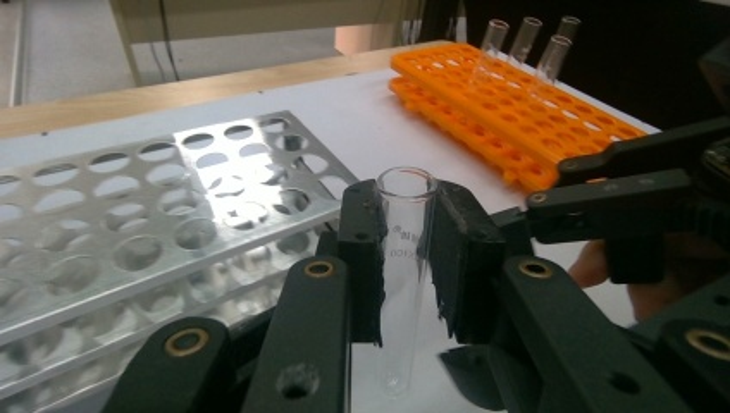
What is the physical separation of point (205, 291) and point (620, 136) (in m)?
0.350

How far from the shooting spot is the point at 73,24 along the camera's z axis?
2.200 m

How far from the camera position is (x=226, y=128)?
230mm

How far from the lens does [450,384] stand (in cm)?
20.1

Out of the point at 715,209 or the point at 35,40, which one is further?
the point at 35,40

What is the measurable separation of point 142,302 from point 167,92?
346 mm

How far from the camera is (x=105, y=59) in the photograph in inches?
75.08

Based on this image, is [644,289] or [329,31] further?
[329,31]

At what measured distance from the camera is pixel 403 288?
0.333 feet

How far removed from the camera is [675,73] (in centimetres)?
85.7

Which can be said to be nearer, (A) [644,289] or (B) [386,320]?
(B) [386,320]

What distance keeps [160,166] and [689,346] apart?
21.4 centimetres

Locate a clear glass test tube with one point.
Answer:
[403,258]

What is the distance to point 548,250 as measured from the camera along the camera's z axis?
0.283 m

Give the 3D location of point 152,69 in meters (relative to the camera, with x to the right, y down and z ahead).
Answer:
(-0.799, -0.515, 1.395)

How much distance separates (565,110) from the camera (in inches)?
13.94

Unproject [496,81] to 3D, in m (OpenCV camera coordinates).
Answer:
(0.137, -0.130, 0.386)

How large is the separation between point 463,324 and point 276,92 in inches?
15.37
